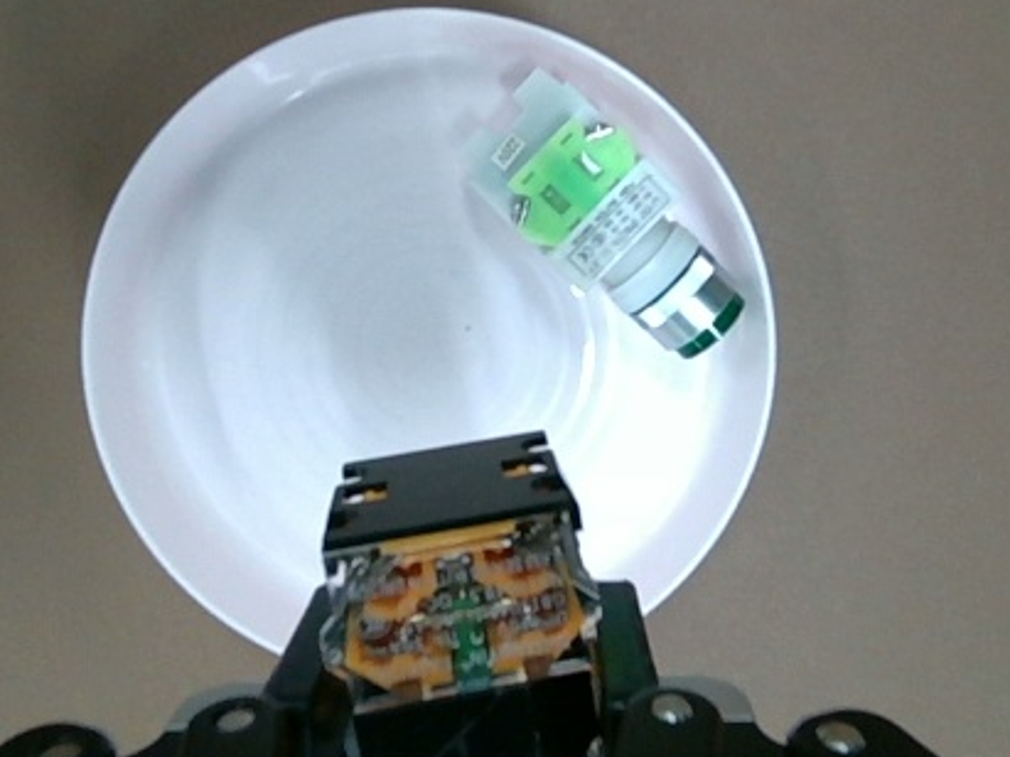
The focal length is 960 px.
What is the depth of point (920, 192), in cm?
27.3
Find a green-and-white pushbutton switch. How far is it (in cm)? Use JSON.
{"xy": [566, 173], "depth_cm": 23.8}
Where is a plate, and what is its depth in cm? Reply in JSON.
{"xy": [310, 305], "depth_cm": 26.6}
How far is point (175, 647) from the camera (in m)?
0.279
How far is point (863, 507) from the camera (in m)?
0.284
